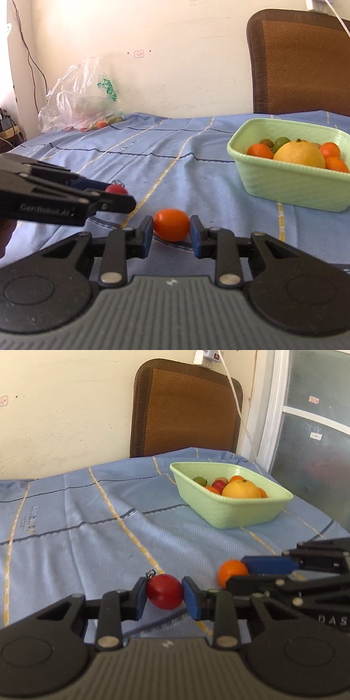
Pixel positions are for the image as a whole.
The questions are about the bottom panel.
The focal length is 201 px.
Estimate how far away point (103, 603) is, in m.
0.09
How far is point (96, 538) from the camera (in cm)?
22.7
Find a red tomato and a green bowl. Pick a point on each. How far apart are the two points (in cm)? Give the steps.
Red tomato: at (164, 591), depth ≈ 13.4 cm
Green bowl: at (233, 509), depth ≈ 23.9 cm
Difference across the image ≈ 11.0 cm
Depth difference = 23.9 − 13.4 = 10.5 cm
Total distance = √(difference across the image² + depth difference²) = √(11.0² + 10.5²) = 15.2 cm
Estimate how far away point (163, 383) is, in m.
0.39
